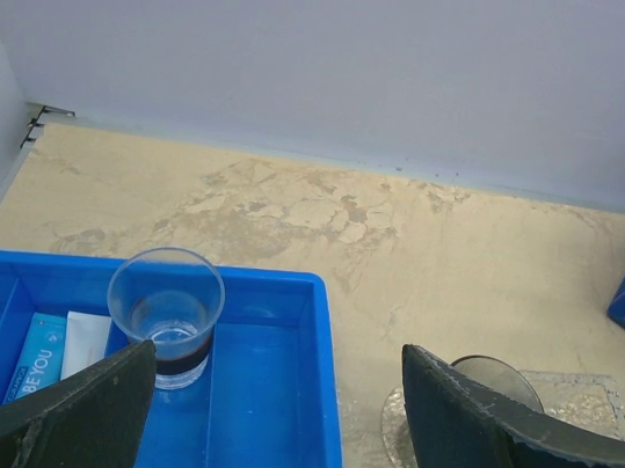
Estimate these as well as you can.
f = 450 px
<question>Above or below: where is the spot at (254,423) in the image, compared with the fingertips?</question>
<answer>below</answer>
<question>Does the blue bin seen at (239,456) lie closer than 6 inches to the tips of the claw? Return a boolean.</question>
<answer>false</answer>
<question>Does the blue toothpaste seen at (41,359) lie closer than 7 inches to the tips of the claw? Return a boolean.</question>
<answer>false</answer>
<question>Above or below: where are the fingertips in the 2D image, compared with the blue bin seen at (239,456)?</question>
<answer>above</answer>
